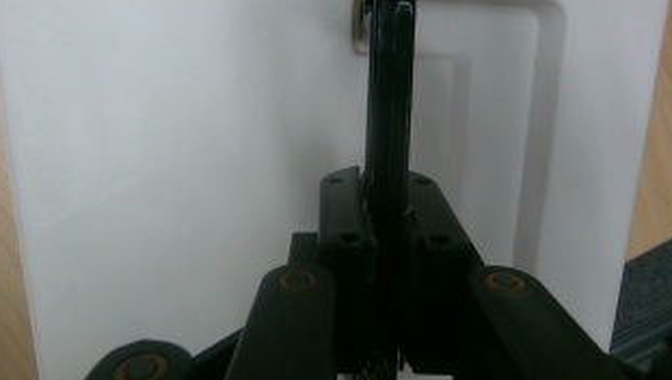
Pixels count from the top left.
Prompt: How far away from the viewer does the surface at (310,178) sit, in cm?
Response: 18.8

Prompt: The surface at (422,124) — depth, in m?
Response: 0.192

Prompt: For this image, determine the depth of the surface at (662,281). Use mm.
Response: 1018

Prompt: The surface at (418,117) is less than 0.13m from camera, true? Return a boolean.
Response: False

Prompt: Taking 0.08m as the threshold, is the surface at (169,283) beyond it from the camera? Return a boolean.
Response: True

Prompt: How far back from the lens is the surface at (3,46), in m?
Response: 0.155

